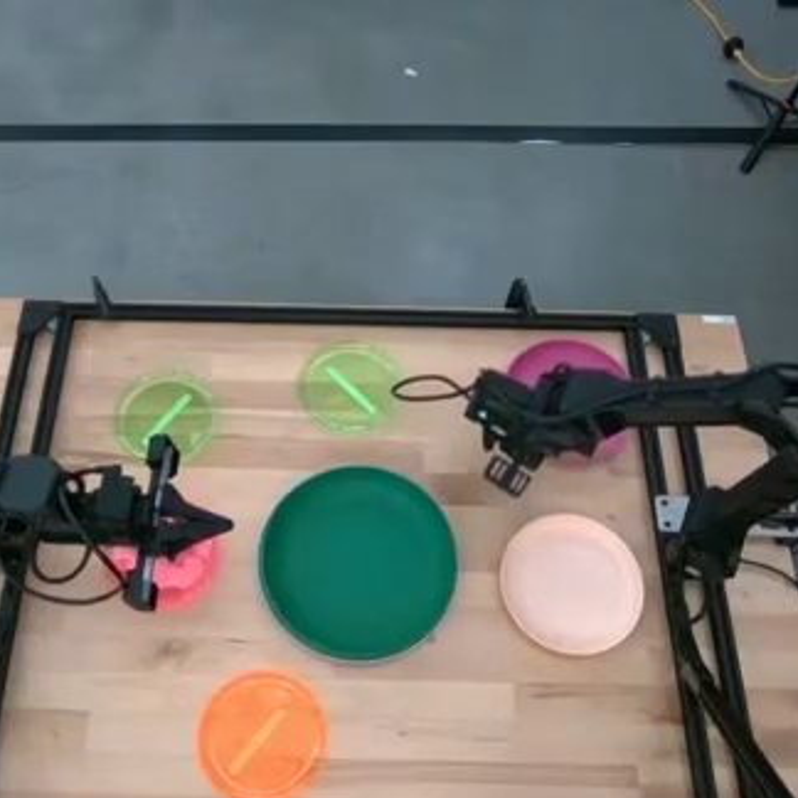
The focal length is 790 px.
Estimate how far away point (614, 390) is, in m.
0.815
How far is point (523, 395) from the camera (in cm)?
89.5
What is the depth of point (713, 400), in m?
0.732
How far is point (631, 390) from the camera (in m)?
0.804
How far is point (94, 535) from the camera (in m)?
0.810
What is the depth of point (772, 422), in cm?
70.1
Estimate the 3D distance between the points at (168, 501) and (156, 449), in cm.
5.9
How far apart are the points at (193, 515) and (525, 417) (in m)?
0.383
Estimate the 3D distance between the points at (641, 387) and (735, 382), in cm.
9.2
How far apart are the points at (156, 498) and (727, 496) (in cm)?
64.3
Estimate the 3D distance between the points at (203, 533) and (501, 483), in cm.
40.7
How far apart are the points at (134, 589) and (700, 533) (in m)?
0.641
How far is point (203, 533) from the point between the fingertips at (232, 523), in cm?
3.2
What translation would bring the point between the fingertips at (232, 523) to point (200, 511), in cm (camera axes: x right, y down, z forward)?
-3.3, -1.3, -0.1
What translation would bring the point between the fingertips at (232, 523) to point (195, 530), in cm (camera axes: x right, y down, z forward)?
-3.7, 0.7, -1.0
